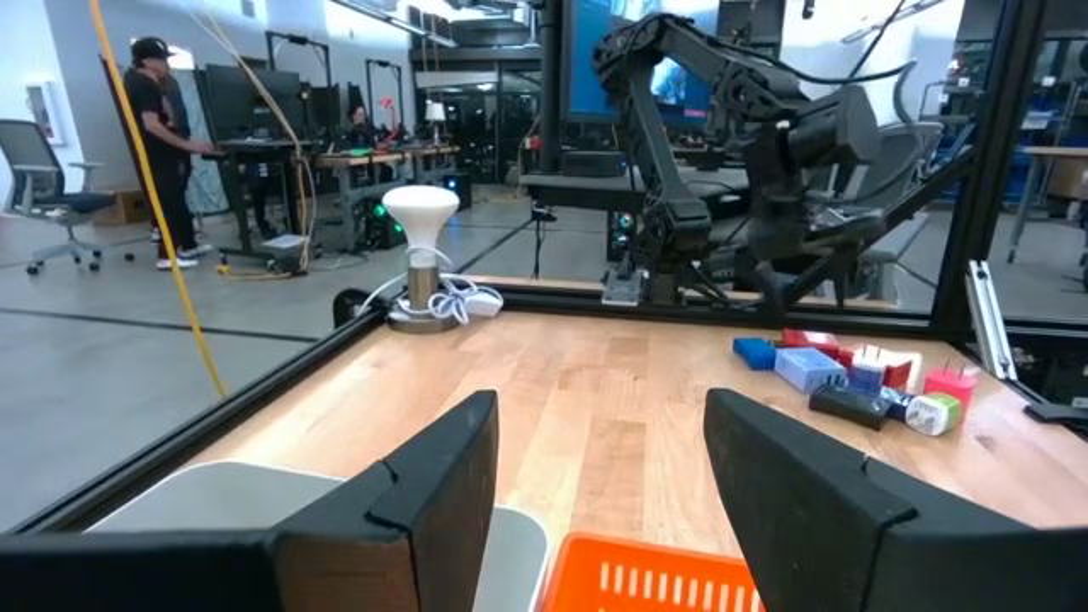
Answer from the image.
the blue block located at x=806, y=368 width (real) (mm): 68
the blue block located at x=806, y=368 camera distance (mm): 541
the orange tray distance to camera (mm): 256
